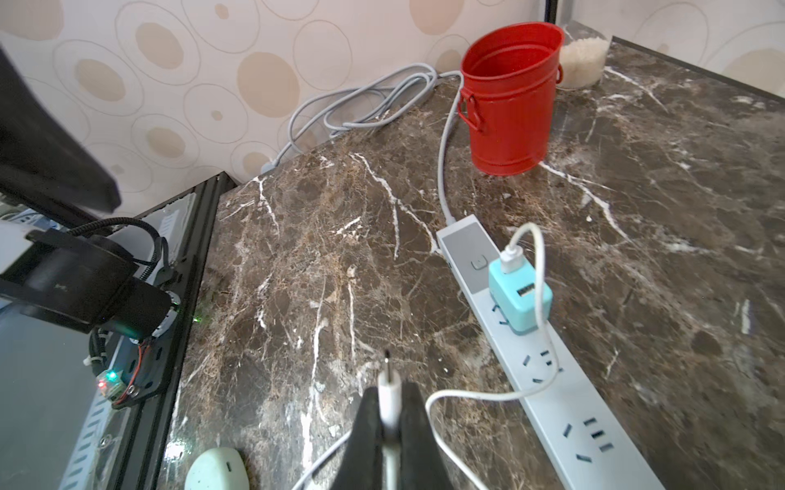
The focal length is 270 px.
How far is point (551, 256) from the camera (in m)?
0.264
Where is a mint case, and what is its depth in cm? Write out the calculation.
Pixel: (216, 469)
Edge pixels: (190, 468), (245, 468)
Size in the image = 245 - 190 = 55 px
Actual size ≈ 4.5 cm
Distance from the camera = focal length * actual size / size in the image = 270 * 4.5 / 55 = 22.1 cm
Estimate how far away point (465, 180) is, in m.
0.353
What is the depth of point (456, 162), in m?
0.376
